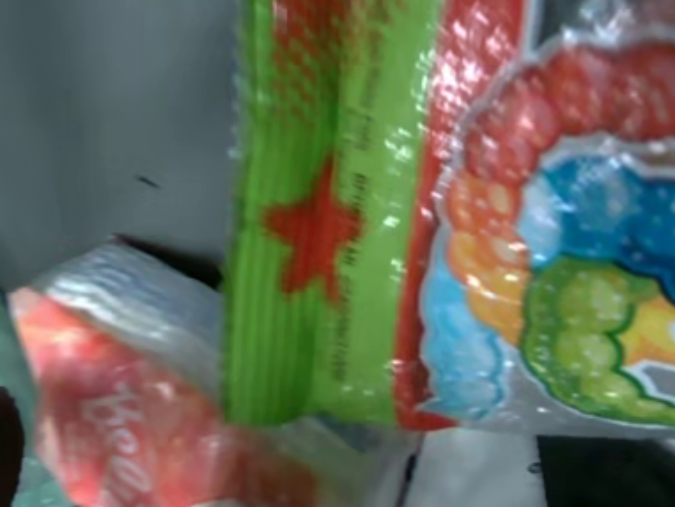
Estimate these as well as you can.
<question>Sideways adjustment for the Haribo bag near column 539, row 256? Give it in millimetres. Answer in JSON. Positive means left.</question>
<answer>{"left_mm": -26}</answer>
